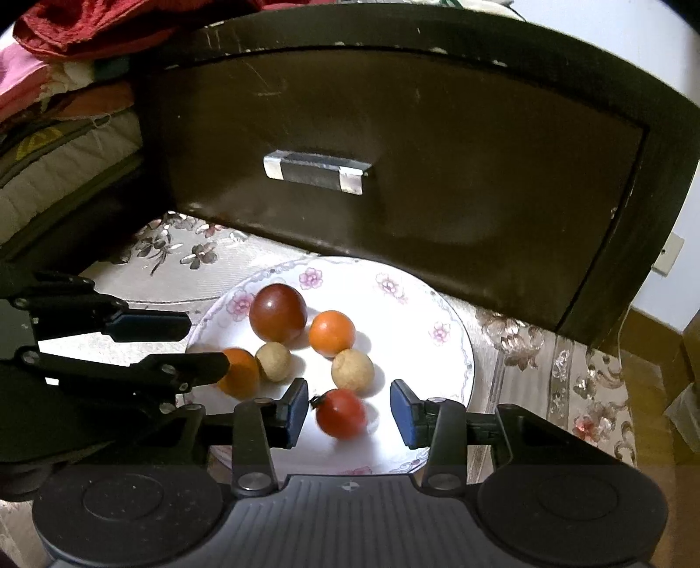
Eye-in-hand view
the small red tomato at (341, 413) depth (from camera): 0.165 m.
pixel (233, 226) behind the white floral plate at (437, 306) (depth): 0.117 m.
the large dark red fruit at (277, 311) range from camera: 0.204 m.
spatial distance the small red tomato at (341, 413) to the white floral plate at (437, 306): 0.102 m.
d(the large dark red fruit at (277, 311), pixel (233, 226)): 0.184 m.
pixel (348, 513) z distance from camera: 0.046 m.
